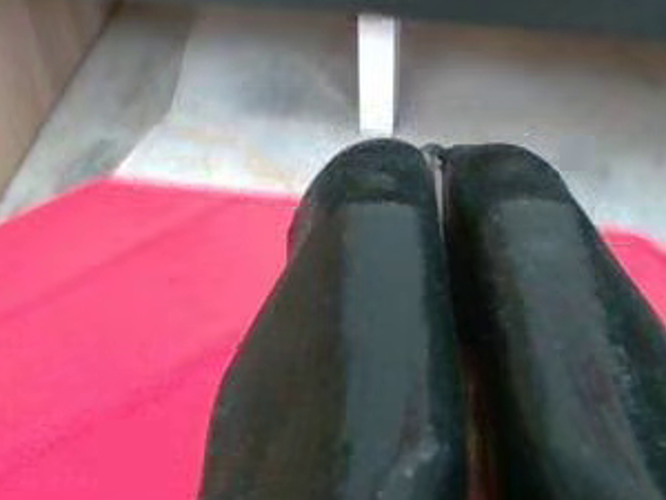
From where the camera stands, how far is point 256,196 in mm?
300

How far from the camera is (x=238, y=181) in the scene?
0.914m

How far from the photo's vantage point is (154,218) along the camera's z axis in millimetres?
293

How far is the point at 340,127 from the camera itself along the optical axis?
37.71 inches

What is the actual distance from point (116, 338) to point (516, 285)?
212 millimetres

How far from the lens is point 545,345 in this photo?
2.42 inches

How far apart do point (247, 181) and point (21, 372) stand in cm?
66.4

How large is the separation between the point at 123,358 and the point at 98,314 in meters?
0.019

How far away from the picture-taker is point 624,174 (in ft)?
2.954

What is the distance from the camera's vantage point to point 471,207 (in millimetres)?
77

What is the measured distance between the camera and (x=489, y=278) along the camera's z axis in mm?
68

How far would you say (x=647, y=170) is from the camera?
90.5cm

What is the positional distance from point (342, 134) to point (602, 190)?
274 millimetres

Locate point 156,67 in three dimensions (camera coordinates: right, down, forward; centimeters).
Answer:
(-20.3, -21.0, 103.4)

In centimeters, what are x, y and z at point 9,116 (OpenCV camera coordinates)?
(-31.7, -13.2, 89.3)

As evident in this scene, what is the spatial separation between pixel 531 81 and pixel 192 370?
820 millimetres

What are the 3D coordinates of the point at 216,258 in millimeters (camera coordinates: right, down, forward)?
(-36, 2, 280)
